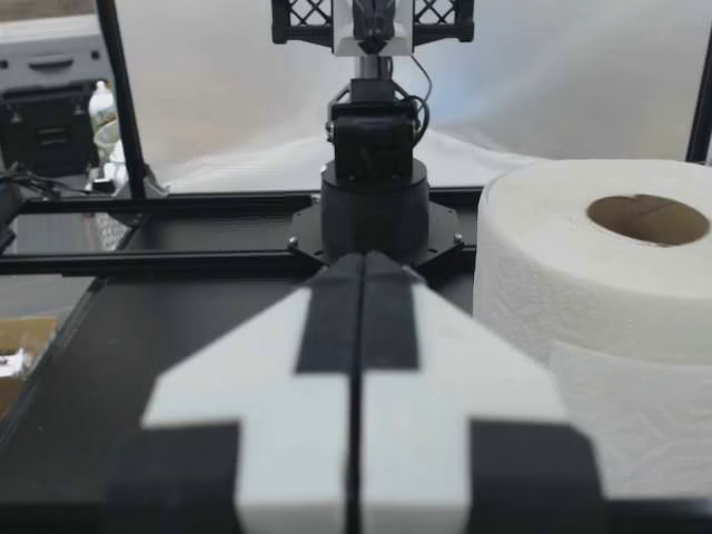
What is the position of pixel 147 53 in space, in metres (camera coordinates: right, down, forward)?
(-0.286, -0.312, 0.987)

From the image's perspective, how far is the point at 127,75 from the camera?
97.4cm

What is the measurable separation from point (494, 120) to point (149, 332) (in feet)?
2.085

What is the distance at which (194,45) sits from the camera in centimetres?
99.3

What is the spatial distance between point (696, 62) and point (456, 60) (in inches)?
13.44

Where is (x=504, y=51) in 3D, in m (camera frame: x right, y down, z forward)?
(0.220, -0.327, 1.026)

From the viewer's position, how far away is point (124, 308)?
0.758 m

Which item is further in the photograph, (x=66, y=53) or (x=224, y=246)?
(x=66, y=53)

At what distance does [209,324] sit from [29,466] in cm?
22.9

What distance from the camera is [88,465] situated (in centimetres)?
54.2

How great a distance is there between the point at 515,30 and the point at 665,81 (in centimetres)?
23.4

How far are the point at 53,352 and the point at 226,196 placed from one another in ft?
1.247

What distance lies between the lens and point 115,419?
1.940 ft

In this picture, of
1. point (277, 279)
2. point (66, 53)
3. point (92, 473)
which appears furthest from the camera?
point (66, 53)

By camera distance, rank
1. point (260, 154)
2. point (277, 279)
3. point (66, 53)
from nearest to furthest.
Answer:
point (277, 279) → point (260, 154) → point (66, 53)

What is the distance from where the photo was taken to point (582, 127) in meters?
1.075

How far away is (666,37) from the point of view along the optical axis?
39.26 inches

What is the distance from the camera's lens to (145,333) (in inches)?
28.06

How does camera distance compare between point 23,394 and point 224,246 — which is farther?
point 224,246

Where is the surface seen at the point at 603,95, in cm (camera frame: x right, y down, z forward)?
(37.1, -27.0, 104.7)

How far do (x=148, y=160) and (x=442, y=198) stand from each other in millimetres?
445

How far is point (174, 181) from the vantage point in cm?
107.9
